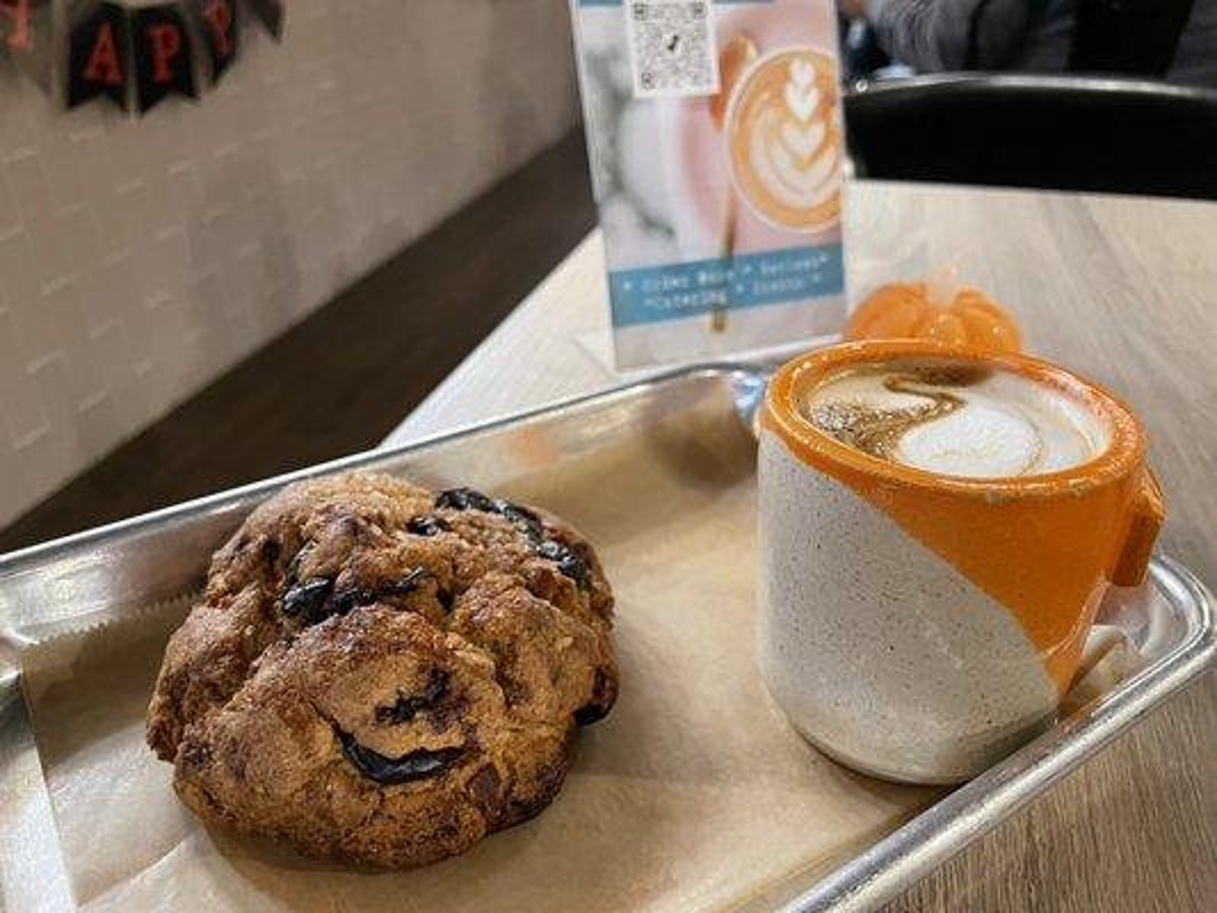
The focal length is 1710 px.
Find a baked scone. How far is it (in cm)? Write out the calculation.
Position in the image: (387, 672)
Edges: (149, 740), (610, 603)
Size in the image = √((610 - 149)² + (740 - 603)²) = 481 px
True size ≈ 11.3 cm
Distance = focal length × true size / size in the image = 1710 × 11.3 / 481 = 40.2 cm
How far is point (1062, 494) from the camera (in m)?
0.37
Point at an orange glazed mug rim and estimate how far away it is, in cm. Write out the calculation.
Position in the image: (941, 482)
Edges: (768, 396), (1142, 446)
Size in the image = √((1142 - 768)² + (446 - 396)²) = 377 px
True size ≈ 8.6 cm
Distance = focal length × true size / size in the image = 1710 × 8.6 / 377 = 39.0 cm
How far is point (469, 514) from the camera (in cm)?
44.8
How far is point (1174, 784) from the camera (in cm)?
41.9
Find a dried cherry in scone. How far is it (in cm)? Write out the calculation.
Position in the image: (398, 765)
Edges: (345, 754), (460, 756)
Size in the image = √((460 - 345)² + (756 - 754)²) = 115 px
True size ≈ 2.6 cm
Distance = focal length × true size / size in the image = 1710 × 2.6 / 115 = 38.7 cm
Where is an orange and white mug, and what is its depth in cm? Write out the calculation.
Position in the image: (937, 578)
Edges: (777, 697), (1138, 423)
Size in the image = √((1138 - 777)² + (697 - 423)²) = 453 px
True size ≈ 10.3 cm
Distance = focal length × true size / size in the image = 1710 × 10.3 / 453 = 38.9 cm
